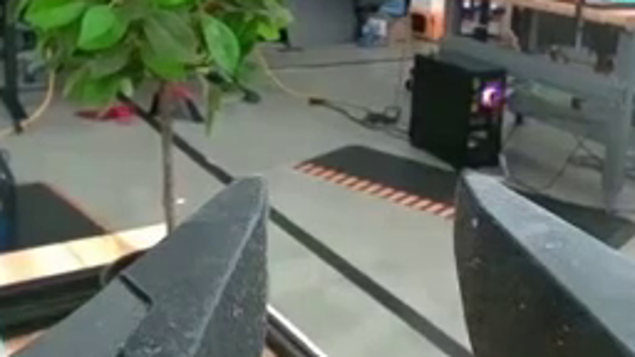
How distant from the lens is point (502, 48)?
11.749 ft

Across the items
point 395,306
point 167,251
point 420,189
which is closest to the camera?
point 167,251

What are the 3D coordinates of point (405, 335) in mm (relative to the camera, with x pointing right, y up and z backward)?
(243, -429, -2322)

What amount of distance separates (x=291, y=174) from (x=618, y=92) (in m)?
1.348

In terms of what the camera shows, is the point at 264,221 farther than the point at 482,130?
No

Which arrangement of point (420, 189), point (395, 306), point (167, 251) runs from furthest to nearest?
1. point (420, 189)
2. point (395, 306)
3. point (167, 251)

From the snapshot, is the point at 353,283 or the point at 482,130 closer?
the point at 353,283

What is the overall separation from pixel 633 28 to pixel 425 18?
2.481 m

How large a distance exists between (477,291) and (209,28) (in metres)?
0.472

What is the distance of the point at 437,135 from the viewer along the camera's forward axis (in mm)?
3749

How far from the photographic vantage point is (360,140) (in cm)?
392.0

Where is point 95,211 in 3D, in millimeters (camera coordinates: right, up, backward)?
(-798, -115, -2946)

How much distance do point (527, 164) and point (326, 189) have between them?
3.193ft

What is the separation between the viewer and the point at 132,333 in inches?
2.65

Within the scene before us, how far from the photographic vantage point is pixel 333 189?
10.785ft

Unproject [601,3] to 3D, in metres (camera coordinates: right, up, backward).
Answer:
(1.076, 0.663, -3.037)

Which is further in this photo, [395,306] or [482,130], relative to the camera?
[482,130]

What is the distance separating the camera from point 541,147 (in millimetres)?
3779

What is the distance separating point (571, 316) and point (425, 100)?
3755 mm

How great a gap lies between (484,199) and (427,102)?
3.719m

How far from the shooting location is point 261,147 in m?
3.734

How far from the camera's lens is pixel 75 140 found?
3703 mm

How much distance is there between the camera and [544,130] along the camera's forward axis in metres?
3.910
